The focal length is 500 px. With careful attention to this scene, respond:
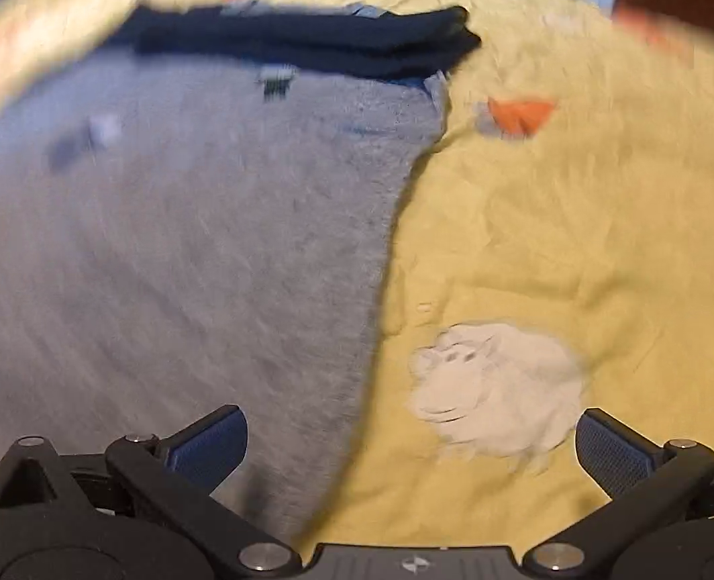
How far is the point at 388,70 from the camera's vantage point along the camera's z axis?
0.366 meters

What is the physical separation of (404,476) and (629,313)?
0.428ft

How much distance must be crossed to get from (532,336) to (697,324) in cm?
9.1

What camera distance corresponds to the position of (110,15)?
0.544 m

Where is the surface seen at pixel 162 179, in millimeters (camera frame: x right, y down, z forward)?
(-117, -65, 276)

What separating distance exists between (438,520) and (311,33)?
0.400 m

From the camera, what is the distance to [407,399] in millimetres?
183

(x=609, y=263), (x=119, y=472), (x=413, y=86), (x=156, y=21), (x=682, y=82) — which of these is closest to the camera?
(x=119, y=472)

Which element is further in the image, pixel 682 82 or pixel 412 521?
pixel 682 82

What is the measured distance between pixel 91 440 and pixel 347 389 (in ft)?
0.336

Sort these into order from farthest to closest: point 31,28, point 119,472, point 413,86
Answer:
point 31,28 → point 413,86 → point 119,472

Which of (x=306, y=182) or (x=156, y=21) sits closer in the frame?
(x=306, y=182)

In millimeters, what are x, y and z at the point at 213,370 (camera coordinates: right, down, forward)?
(-57, 31, 188)

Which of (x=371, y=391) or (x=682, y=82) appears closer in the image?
(x=371, y=391)

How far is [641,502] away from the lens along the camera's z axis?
63 mm

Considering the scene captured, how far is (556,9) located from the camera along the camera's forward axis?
1.834 feet

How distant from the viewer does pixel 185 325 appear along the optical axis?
203 mm

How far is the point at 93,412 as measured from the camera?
173 millimetres

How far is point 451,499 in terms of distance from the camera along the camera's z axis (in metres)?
0.155

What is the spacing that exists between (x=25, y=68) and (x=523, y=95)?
0.543 meters

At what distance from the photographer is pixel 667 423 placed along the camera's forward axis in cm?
16.9

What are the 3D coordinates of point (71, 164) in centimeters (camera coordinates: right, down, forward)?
(-19.8, -8.4, 29.5)

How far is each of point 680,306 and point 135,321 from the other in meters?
0.257
